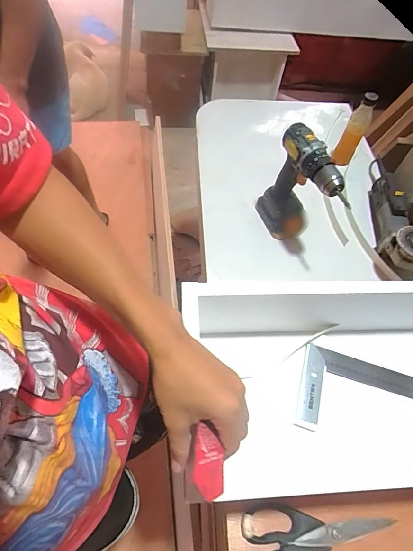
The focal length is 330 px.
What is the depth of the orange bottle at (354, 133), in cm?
82.4
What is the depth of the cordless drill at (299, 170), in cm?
66.1
